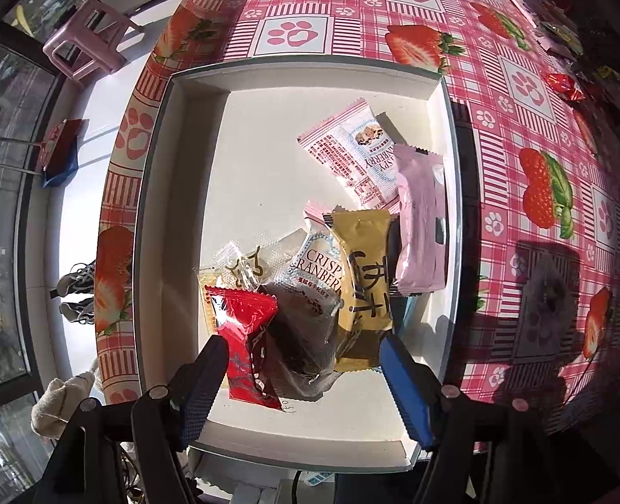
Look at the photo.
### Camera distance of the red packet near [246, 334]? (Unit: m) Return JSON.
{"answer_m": 0.134}

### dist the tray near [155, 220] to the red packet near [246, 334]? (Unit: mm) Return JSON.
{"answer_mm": 118}

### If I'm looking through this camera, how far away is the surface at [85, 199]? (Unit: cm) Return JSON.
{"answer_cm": 82.7}

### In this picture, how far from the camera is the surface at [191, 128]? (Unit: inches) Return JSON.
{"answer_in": 7.5}

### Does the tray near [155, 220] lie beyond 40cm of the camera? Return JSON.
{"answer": false}

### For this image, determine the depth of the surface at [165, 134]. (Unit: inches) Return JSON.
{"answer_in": 6.8}

